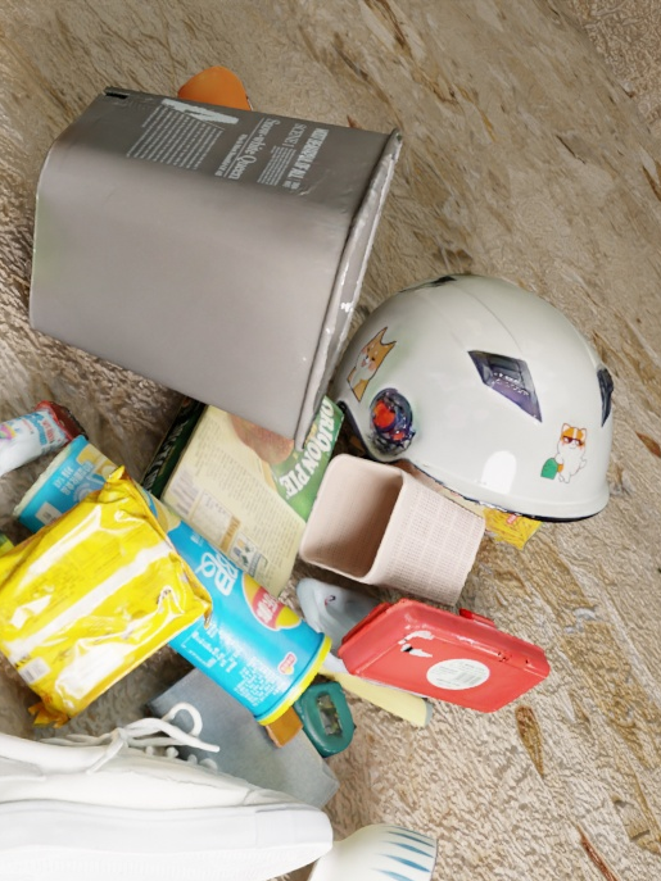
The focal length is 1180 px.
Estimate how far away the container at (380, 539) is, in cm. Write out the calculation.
Edge pixels: (313, 503), (475, 562)
True size across the view: about 13.6 cm
Size in pixels = sqrt((475 - 313)^2 + (562 - 503)^2) = 172 px
Depth = focal length * true size / size in pixels = 1180 * 13.6 / 172 = 93.3 cm
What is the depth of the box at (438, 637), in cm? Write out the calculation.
Edge pixels: (298, 601), (550, 671)
True size across the view: about 20.5 cm
Size in pixels = sqrt((550 - 298)^2 + (671 - 601)^2) = 262 px
Depth = focal length * true size / size in pixels = 1180 * 20.5 / 262 = 92.3 cm
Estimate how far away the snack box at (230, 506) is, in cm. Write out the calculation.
Edge pixels: (325, 396), (260, 584)
True size across the view: about 15.1 cm
Size in pixels = sqrt((325 - 260)^2 + (584 - 396)^2) = 199 px
Depth = focal length * true size / size in pixels = 1180 * 15.1 / 199 = 89.5 cm
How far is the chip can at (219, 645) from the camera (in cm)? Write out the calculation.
Edge pixels: (44, 472), (304, 690)
True size across the view: about 21.7 cm
Size in pixels = sqrt((304 - 44)^2 + (690 - 472)^2) = 339 px
Depth = focal length * true size / size in pixels = 1180 * 21.7 / 339 = 75.5 cm
